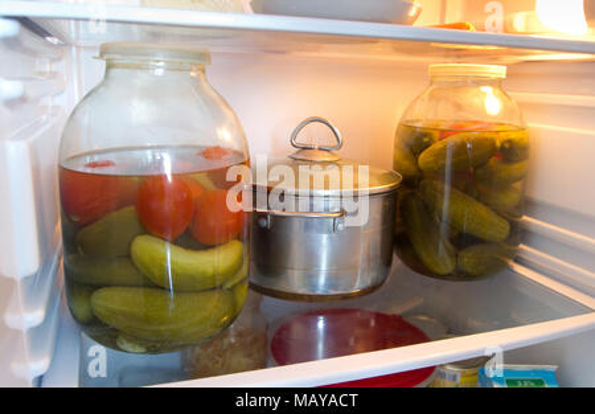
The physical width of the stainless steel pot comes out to 170 mm.
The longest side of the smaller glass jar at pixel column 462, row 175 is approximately 227 mm.
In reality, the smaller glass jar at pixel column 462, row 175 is 136 mm wide.
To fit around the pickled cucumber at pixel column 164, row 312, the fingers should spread 43 mm.
